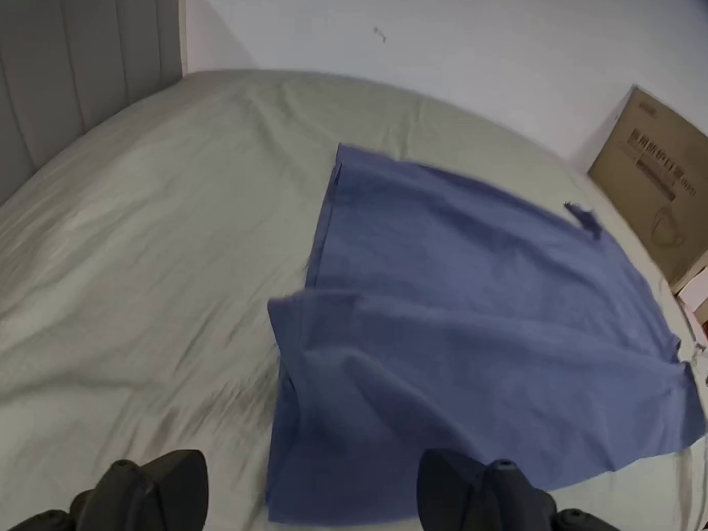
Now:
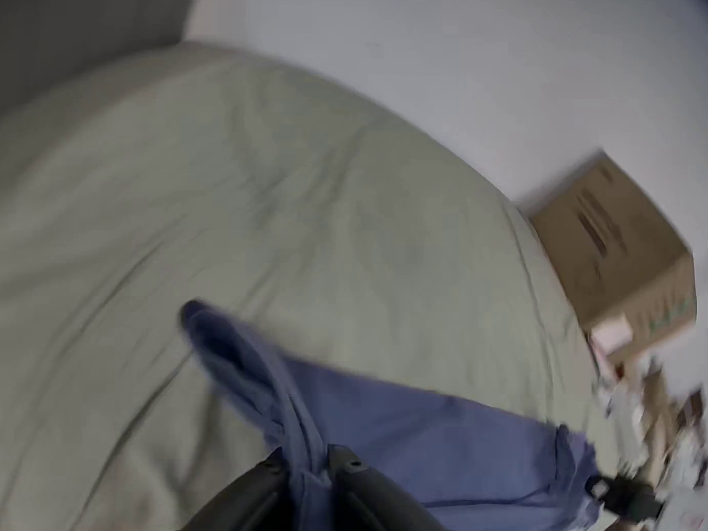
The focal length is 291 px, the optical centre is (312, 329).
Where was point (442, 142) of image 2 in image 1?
[481, 114]
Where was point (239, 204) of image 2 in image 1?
[302, 232]
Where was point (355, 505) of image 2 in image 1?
on the gripper
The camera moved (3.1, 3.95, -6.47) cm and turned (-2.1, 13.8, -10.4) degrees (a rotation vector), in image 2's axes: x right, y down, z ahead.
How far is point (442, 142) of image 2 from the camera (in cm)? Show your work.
Match in image 1: (481, 114)
Lens distortion: too large to triangulate
Estimated depth ≈ 83.5 cm
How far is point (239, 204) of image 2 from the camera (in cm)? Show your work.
Match in image 1: (302, 232)
Lens distortion: too large to triangulate
Estimated depth ≈ 29.2 cm
